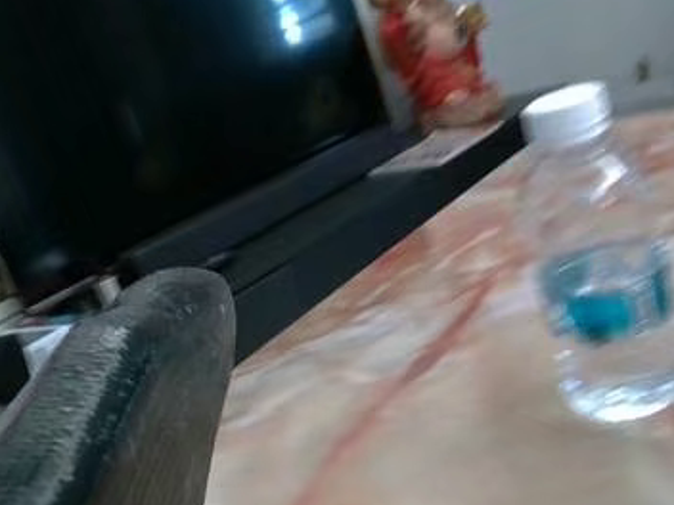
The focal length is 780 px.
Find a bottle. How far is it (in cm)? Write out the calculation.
Location: (590, 219)
Edge pixels: (560, 90), (636, 418)
Span in the image = √((636 − 560)² + (418 − 90)²) = 337 px
Real span ≈ 13.5 cm
Depth = focal length × real span / span in the image = 780 × 13.5 / 337 = 31.2 cm
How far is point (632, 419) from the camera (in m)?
0.321
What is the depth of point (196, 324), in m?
0.085
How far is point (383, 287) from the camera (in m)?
0.564
